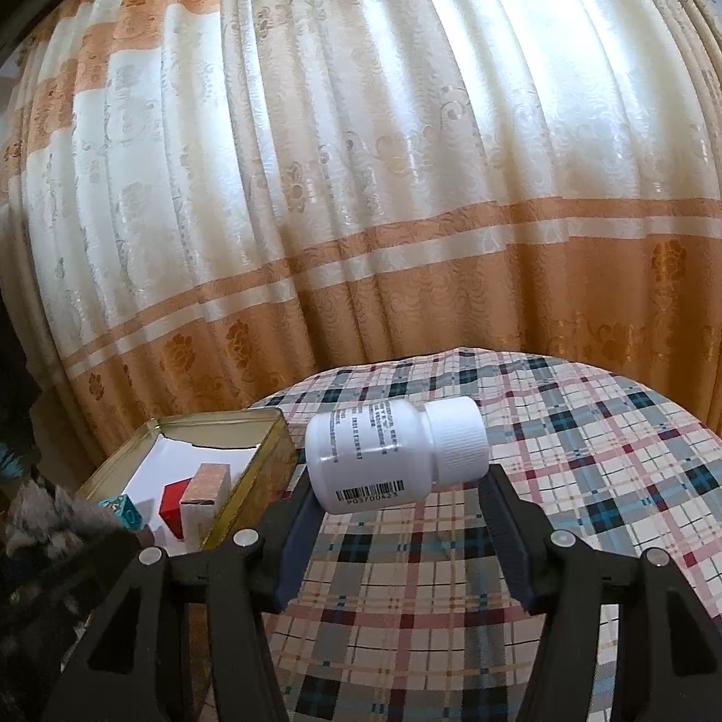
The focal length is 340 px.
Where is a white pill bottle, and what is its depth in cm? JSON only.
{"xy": [377, 455], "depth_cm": 9.8}
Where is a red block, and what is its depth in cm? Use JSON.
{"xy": [170, 515], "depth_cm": 20.7}
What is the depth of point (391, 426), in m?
0.102
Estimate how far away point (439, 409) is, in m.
0.108
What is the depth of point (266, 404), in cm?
42.6
